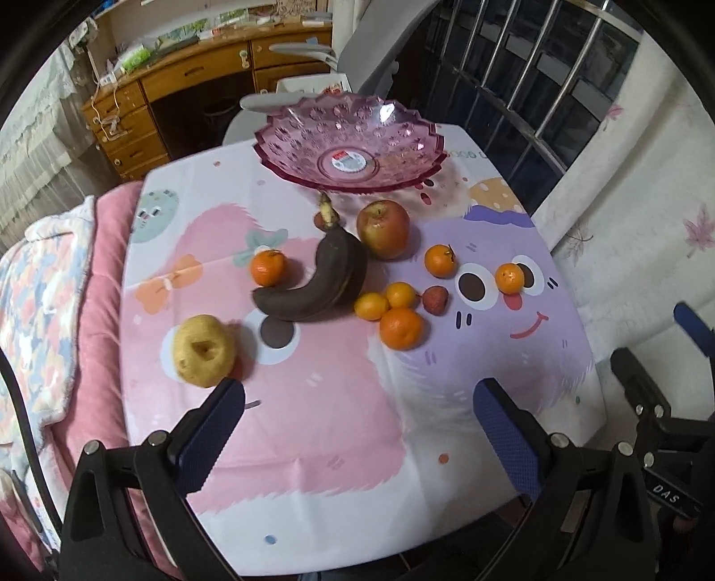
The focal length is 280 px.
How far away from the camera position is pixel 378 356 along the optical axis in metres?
0.29

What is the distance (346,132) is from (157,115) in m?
1.11

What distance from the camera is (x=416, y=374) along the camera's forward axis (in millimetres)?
286

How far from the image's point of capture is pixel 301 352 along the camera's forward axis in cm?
28.5

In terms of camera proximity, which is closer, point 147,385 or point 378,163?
point 147,385

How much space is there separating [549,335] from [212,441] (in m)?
0.40

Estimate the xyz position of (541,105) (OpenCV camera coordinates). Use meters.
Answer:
(0.397, -0.422, 0.369)

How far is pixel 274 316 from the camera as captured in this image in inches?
11.32

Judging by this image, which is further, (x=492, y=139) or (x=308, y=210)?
(x=492, y=139)

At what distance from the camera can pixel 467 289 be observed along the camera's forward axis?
13.00 inches

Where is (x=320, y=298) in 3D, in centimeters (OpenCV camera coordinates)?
(-3.4, -0.4, 26.3)

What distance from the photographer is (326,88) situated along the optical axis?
2.482 feet

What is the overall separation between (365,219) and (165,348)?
0.28 metres

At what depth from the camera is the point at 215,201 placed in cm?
35.3

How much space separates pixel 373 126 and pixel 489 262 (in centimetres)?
30.0

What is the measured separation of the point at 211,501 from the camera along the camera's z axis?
0.21 meters

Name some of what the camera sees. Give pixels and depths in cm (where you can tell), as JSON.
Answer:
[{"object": "red apple", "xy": [384, 229], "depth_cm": 29.2}, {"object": "cartoon-print tablecloth", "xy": [312, 424], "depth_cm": 25.8}, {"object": "blackened banana", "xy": [322, 285], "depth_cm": 25.9}, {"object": "yellow pear-like fruit", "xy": [203, 342], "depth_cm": 23.2}, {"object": "lychee", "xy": [435, 299], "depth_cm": 29.3}, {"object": "pink glass bowl", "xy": [285, 137]}]
